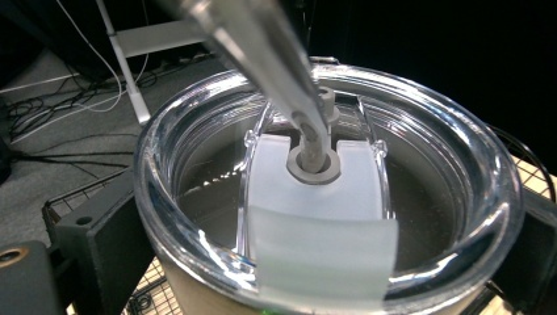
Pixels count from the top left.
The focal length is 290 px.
Which object lies further away from the lens, the spot at pixel (50,113) or the spot at pixel (350,32)?

The spot at pixel (50,113).

Which object lies further away from the lens, the spot at pixel (89,93) or the spot at pixel (71,30)?

The spot at pixel (89,93).

Which object lies further away from the lens, the spot at pixel (421,26) or the spot at pixel (67,63)?

The spot at pixel (67,63).

How much distance separates the camera from the spot at pixel (83,32)?

159 cm.

